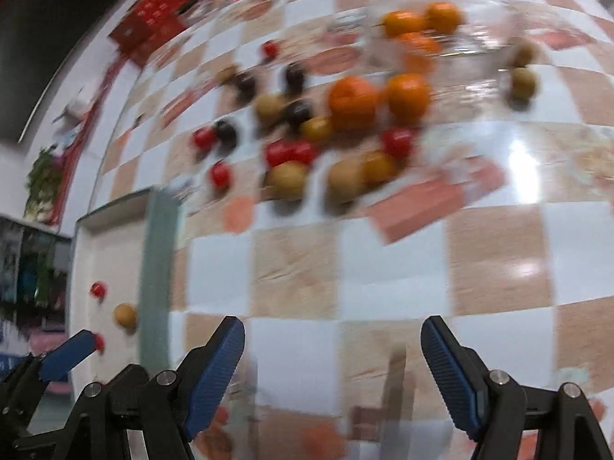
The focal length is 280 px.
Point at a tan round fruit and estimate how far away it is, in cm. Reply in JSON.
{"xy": [286, 179], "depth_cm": 17.3}
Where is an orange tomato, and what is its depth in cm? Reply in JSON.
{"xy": [408, 91], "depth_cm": 15.2}
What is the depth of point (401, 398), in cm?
14.3
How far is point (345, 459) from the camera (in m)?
0.143
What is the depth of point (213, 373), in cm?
8.1
